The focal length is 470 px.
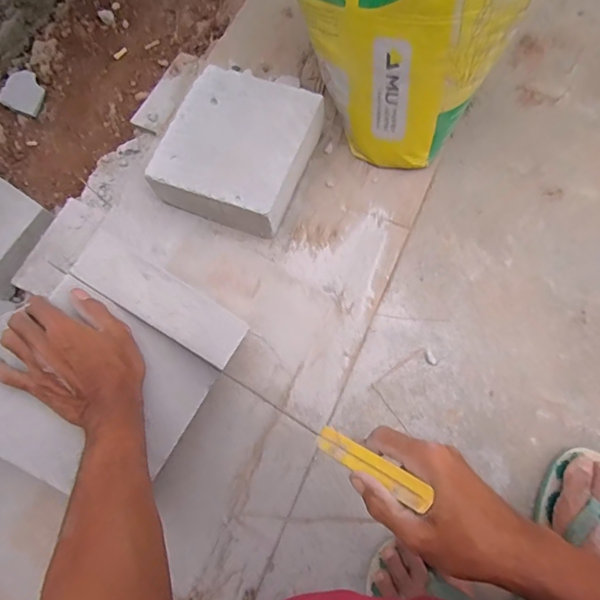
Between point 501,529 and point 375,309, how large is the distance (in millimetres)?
309

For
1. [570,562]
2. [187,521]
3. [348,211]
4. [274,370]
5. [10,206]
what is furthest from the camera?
[10,206]

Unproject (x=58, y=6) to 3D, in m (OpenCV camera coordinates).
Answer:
(-0.489, -0.595, 0.946)

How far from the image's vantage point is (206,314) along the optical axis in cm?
51.6

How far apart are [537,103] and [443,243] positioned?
0.267 m

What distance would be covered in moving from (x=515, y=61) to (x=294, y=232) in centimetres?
43.6

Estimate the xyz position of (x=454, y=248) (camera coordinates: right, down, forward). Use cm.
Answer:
(20.7, -6.9, 62.4)

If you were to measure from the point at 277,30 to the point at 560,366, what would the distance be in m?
0.633

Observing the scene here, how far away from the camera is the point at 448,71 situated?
0.532m

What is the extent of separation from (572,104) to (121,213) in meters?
0.663

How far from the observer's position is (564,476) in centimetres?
51.3

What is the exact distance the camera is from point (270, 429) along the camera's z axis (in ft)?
1.799

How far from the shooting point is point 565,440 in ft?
1.790

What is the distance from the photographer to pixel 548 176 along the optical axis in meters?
0.651

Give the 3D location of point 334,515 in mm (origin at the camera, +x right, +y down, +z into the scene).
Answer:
(39, 242, 526)

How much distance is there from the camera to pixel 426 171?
65.8 cm

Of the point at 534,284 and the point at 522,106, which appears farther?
the point at 522,106

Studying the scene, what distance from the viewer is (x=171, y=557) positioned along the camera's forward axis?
19.58 inches

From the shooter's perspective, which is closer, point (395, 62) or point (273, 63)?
point (395, 62)

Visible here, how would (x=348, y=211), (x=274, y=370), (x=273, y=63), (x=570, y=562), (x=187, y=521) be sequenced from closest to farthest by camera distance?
(x=570, y=562)
(x=187, y=521)
(x=274, y=370)
(x=348, y=211)
(x=273, y=63)

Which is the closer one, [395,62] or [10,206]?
[395,62]

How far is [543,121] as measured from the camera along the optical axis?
671mm

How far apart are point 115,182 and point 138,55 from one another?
16.04 inches
